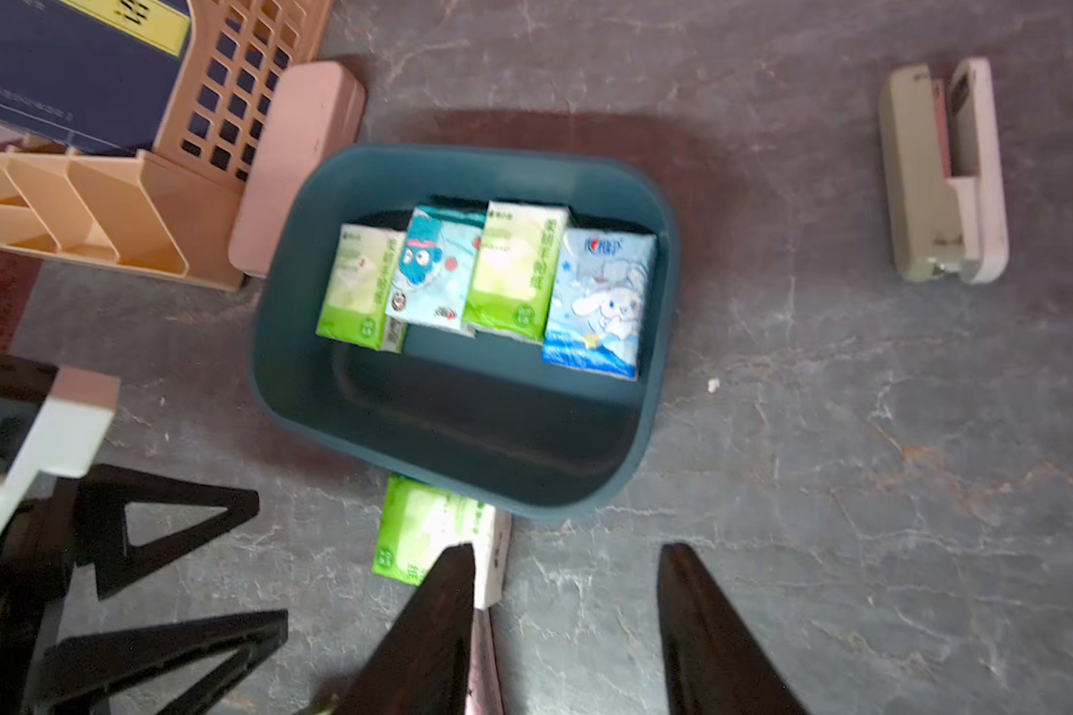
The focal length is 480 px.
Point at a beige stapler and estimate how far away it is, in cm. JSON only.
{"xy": [942, 155], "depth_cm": 22.9}
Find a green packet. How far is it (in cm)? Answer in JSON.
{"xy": [521, 238], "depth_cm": 28.4}
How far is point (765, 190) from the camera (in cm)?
28.0
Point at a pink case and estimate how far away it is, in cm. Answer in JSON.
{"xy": [321, 98], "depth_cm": 37.1}
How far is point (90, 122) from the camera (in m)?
0.345
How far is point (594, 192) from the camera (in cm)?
26.5
